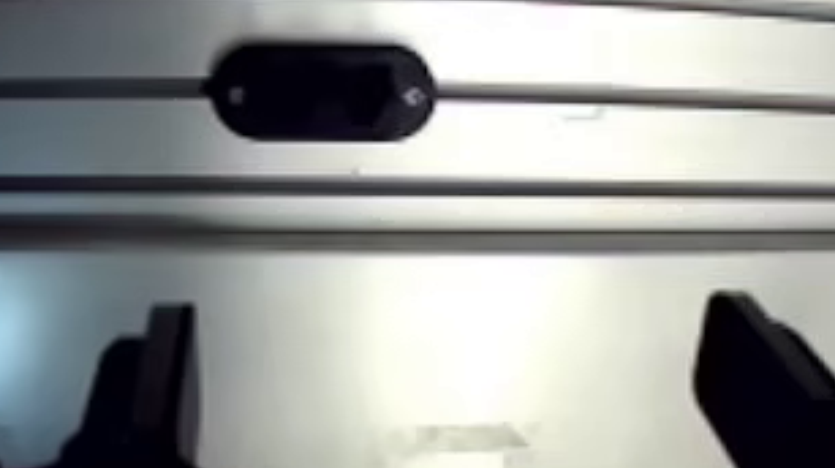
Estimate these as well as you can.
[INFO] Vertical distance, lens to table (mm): 470
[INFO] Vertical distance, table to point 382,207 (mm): 0
